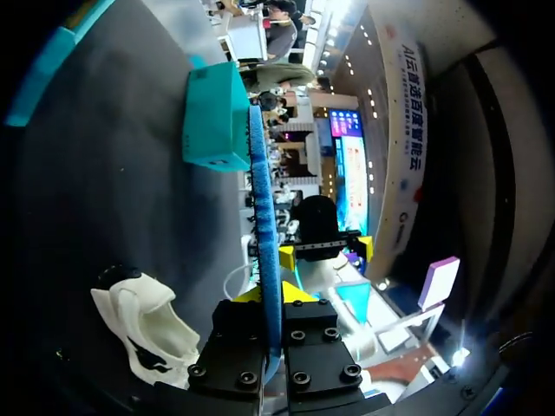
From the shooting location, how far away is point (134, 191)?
24.9cm

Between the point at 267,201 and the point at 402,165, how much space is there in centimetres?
663.6

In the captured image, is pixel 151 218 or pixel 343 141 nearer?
pixel 151 218

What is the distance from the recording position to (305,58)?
5.170m

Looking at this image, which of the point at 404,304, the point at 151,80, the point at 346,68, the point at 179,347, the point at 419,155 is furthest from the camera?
the point at 346,68

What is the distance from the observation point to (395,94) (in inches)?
163.36

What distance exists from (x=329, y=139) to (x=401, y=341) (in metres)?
6.957

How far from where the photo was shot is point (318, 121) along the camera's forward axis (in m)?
6.617

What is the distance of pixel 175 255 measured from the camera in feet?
1.246

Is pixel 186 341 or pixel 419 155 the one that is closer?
pixel 186 341

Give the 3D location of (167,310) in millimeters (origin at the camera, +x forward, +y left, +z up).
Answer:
(202, 155, -141)

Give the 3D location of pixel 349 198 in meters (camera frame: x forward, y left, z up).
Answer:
(6.879, -2.929, 0.532)

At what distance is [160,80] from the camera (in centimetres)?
26.8

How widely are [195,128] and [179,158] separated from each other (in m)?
0.088

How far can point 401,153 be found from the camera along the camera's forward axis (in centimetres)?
482.3

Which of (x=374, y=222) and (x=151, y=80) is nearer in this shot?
(x=151, y=80)

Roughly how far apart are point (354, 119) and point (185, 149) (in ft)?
25.905

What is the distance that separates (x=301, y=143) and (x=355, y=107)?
295.3 centimetres

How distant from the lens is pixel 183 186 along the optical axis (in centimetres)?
43.2

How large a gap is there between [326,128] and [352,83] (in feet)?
8.464

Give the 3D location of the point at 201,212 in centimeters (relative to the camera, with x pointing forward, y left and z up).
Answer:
(55.2, 23.7, -0.1)

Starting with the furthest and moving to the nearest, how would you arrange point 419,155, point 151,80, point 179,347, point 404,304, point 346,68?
point 346,68
point 419,155
point 404,304
point 151,80
point 179,347

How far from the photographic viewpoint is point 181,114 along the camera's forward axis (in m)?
0.391
